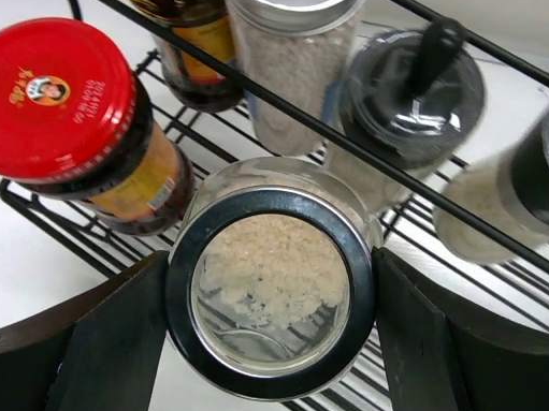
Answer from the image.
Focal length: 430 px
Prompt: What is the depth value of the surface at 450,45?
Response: 14.5 centimeters

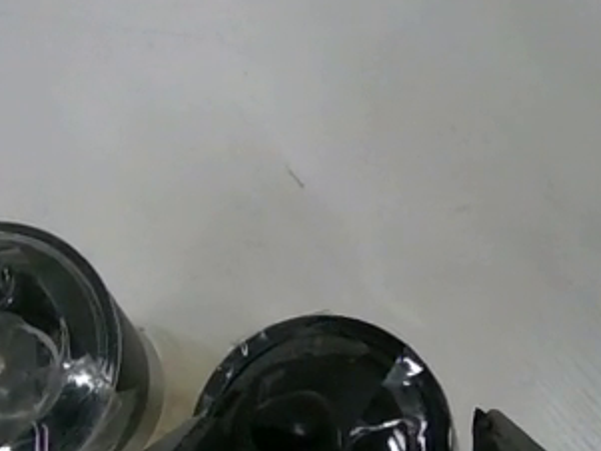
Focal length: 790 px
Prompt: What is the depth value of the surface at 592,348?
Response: 27.7 centimeters

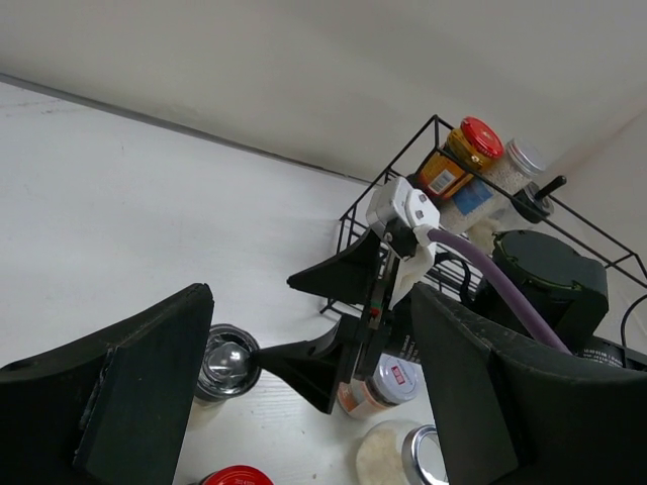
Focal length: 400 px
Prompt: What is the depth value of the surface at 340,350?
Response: 26.7 centimeters

